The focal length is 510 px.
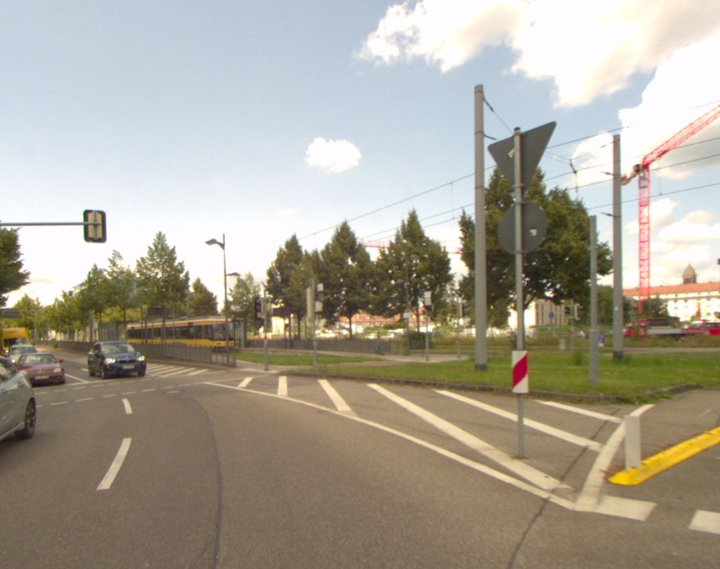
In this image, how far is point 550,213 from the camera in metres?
38.1

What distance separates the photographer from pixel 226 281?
24566 mm

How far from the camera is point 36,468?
6.26 metres

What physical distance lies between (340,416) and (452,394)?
3.70 metres

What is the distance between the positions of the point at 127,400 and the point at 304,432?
7.71 metres

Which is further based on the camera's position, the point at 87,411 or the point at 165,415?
the point at 87,411

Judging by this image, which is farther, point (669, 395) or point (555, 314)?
point (555, 314)

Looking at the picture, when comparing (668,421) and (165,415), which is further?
(165,415)

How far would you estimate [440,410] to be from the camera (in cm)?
1036

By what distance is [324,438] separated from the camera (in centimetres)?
784

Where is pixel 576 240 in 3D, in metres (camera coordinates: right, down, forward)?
(13.38, -2.56, 36.52)

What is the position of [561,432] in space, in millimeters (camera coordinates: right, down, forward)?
(2890, 2232, 8050)

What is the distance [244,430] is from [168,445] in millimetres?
1563

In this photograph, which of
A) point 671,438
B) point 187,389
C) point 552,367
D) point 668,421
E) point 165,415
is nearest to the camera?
point 671,438

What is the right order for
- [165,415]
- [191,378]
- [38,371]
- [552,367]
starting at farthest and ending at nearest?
[552,367]
[191,378]
[38,371]
[165,415]

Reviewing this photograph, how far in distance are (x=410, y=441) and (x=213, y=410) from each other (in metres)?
5.63

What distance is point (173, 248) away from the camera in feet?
109

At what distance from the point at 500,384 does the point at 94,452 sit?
9185mm

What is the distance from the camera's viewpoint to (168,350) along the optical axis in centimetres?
3119

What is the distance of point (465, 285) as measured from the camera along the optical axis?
143 feet

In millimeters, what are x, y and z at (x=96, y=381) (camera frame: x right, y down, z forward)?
(-11184, 4016, 19830)

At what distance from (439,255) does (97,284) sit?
32.5 meters

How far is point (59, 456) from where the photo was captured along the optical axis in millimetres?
6909
